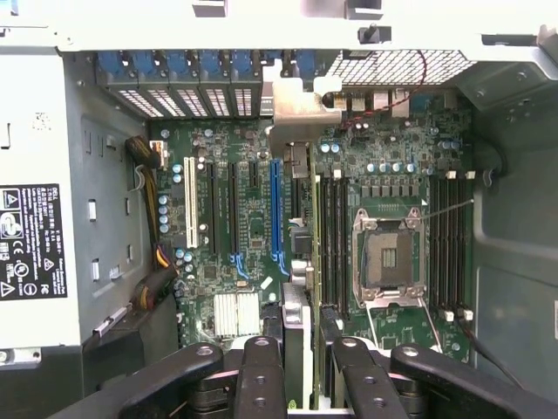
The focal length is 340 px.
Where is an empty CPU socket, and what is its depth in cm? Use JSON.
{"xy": [387, 253], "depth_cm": 35.1}
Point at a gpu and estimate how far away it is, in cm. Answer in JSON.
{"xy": [296, 310], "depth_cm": 13.7}
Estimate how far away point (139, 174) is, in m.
0.29
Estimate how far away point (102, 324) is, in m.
0.22
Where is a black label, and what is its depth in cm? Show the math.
Location: (30, 240)
Edge pixels: (28, 185), (34, 298)
Span in pixels = √((34 - 28)² + (298 - 185)²) = 113 px
True span ≈ 6.3 cm
Depth = focal length · true span / span in pixels = 340 · 6.3 / 113 = 19.0 cm
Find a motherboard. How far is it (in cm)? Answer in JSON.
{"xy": [253, 236], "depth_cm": 34.1}
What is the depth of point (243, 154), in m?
0.34
